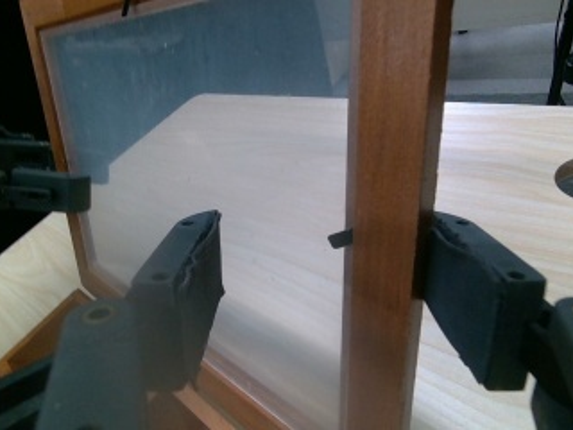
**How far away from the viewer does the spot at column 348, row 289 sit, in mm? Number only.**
98

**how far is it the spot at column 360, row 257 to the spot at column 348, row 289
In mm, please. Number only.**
10

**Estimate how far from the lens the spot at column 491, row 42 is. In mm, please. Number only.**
1637

